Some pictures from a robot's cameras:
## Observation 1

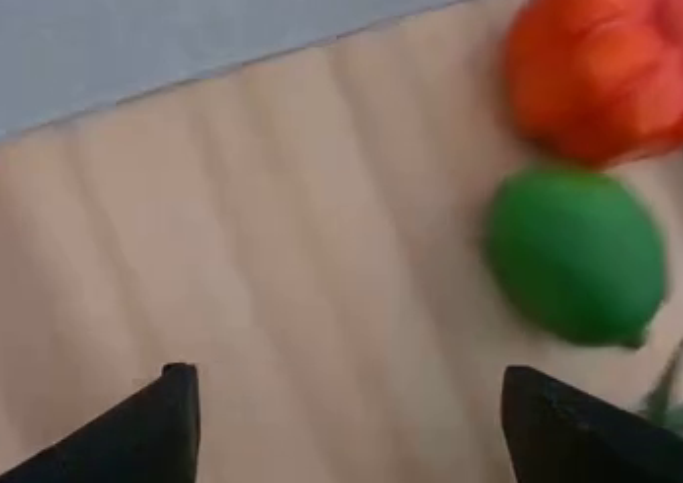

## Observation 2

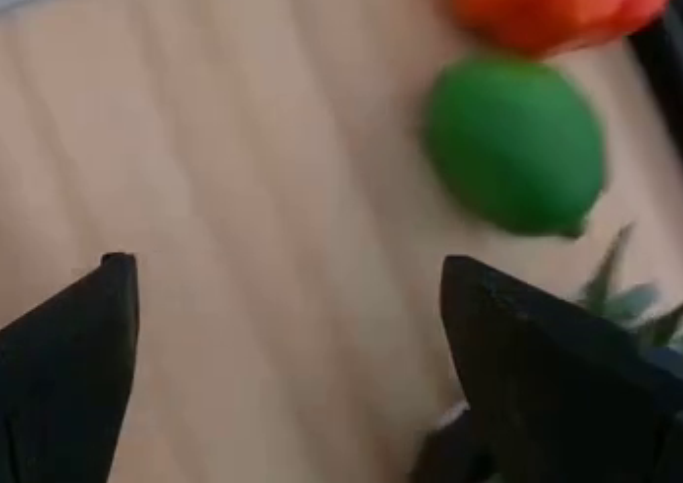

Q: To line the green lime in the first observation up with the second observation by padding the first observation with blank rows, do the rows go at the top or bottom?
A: bottom
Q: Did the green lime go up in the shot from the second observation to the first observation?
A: no
